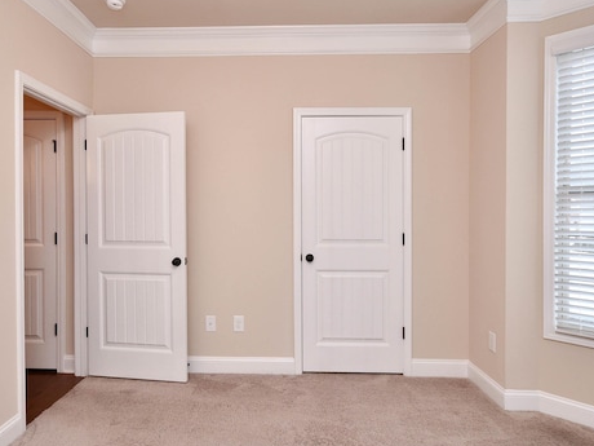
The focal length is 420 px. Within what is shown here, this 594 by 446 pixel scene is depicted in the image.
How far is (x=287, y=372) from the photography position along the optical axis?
328cm

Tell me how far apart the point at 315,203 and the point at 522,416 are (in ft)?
6.69

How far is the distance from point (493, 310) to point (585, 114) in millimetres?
1365

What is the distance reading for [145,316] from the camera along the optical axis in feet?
10.6

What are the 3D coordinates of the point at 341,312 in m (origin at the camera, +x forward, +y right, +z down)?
(3.29, 0.36, 0.72)

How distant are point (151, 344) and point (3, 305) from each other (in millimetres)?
1097

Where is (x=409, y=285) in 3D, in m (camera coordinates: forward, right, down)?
(3.22, 0.90, 0.49)

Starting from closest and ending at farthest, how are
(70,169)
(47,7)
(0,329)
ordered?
(0,329) → (47,7) → (70,169)

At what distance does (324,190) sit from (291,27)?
4.15ft

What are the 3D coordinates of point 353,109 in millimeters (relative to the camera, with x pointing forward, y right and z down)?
(3276, 447, -884)

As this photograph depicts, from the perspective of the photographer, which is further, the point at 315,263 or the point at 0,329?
the point at 315,263

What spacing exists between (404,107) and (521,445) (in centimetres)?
241

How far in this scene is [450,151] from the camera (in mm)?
3218

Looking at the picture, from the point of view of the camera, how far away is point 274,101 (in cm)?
335

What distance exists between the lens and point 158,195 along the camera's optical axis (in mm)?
3198

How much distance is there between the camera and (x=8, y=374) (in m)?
2.37

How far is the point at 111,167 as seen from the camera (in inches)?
129

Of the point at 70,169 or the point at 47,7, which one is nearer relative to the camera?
the point at 47,7

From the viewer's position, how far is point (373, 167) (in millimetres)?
3264

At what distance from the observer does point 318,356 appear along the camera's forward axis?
10.8 ft

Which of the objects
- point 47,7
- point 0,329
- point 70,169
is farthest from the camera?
point 70,169

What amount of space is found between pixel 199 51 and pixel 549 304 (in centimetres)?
313

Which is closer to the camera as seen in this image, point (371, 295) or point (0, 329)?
point (0, 329)
